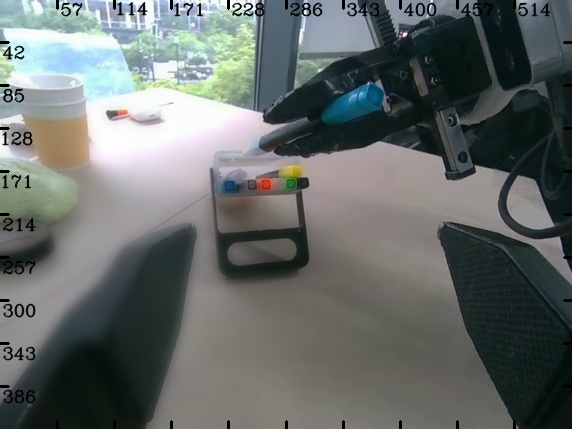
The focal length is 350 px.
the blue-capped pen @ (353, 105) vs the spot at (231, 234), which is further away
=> spot at (231, 234)
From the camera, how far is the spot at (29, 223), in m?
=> 0.292
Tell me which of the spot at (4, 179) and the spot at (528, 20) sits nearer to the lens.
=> spot at (528, 20)
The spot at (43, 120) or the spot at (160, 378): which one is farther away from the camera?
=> spot at (43, 120)
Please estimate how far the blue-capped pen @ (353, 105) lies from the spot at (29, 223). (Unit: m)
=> 0.282
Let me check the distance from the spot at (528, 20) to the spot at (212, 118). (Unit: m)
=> 0.557
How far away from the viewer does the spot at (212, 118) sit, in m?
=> 0.652
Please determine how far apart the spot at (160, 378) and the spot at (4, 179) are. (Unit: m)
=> 0.320
